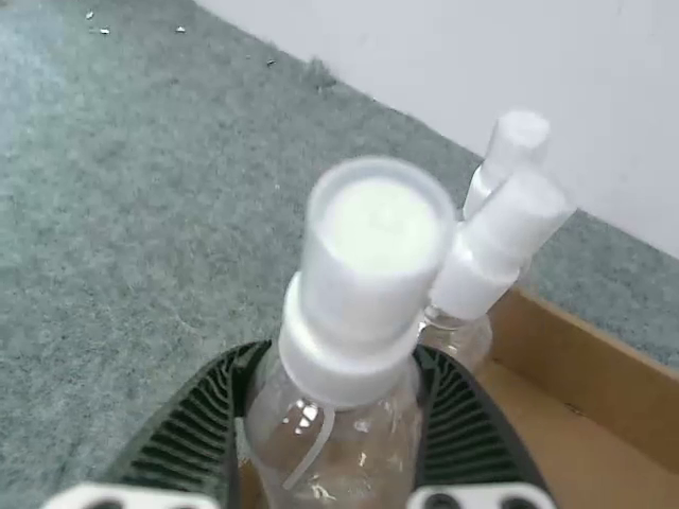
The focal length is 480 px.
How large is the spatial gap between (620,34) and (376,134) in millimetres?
209

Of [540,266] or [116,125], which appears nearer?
[540,266]

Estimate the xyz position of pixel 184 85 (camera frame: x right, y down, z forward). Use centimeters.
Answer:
(-16.4, -16.8, 47.5)

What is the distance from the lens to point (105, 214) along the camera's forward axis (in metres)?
0.34

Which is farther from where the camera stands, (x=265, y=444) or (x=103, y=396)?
(x=103, y=396)

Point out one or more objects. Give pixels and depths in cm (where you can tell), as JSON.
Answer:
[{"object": "clear plastic bottle", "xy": [317, 428]}, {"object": "round cap", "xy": [373, 245], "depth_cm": 6.6}]

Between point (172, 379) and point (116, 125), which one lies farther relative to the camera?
point (116, 125)

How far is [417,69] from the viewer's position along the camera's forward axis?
482mm

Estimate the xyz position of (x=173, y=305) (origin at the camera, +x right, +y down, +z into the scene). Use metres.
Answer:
(-0.104, 0.030, 0.282)

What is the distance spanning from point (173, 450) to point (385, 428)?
1.70 inches

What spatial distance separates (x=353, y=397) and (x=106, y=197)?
1.034ft

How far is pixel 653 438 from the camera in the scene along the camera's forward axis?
23.8 cm

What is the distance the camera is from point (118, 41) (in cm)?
52.2

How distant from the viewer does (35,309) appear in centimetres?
27.0

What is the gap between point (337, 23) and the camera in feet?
1.69

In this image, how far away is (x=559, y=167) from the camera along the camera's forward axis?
442mm

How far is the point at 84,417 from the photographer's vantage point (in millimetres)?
229

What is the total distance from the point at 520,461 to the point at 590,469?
7.60 inches
